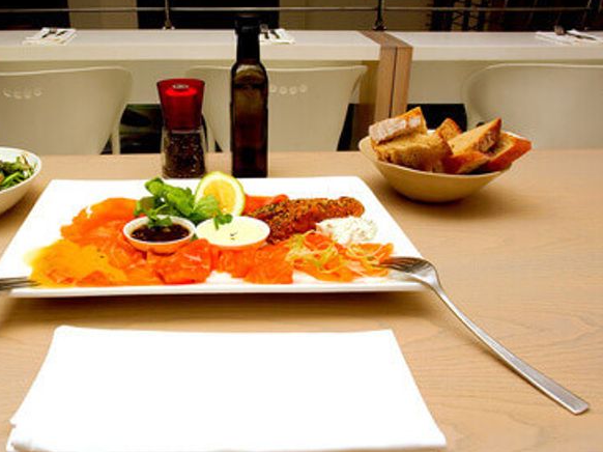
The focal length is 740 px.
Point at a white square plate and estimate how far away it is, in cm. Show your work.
Position in the image: (96, 192)
Edges: (12, 238), (410, 242)
Apparent span = sqrt((410 - 12)**2 + (242 - 238)**2) = 398 px
Real span ~ 32.6 cm
Depth = focal length * real span / apparent span = 740 * 32.6 / 398 = 60.6 cm
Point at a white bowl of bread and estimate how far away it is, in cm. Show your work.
Position in the image: (439, 156)
Edges: (363, 153), (528, 149)
Apparent span = sqrt((528 - 363)**2 + (153 - 149)**2) = 165 px
Real span ~ 13.9 cm
Depth = focal length * real span / apparent span = 740 * 13.9 / 165 = 62.3 cm
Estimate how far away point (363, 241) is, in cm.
54.9
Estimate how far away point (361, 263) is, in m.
0.519
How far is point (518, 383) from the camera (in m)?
0.419
